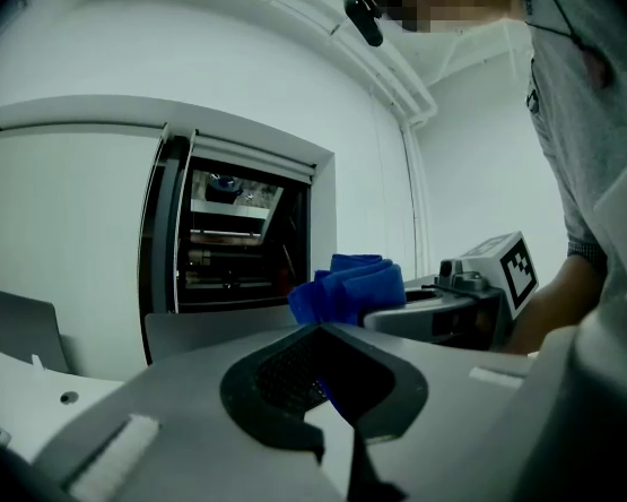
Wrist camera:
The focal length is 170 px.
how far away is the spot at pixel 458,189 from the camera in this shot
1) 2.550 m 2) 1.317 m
2) 1.317 m
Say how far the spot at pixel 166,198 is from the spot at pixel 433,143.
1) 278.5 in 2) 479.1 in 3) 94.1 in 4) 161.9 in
3) 94.1 in
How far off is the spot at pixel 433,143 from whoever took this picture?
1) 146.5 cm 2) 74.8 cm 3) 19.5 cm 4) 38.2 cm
1) 146.5 cm
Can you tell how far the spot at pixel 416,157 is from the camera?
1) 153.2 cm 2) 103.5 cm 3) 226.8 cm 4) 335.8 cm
1) 153.2 cm
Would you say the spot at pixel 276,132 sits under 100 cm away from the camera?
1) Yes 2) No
1) Yes
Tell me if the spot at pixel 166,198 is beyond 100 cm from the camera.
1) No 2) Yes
1) No
